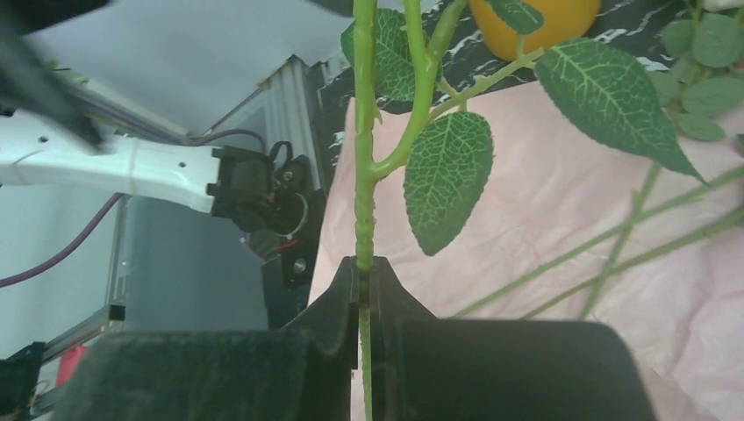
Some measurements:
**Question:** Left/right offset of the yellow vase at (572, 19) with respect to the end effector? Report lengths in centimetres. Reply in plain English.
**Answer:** 20.3 centimetres right, approximately.

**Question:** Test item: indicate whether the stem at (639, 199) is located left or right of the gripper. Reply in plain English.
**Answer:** Hmm, right.

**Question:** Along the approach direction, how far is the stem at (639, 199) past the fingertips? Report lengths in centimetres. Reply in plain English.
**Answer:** It's 13.1 centimetres.

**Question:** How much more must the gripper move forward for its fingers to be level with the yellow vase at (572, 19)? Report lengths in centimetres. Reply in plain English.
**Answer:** About 30.1 centimetres.

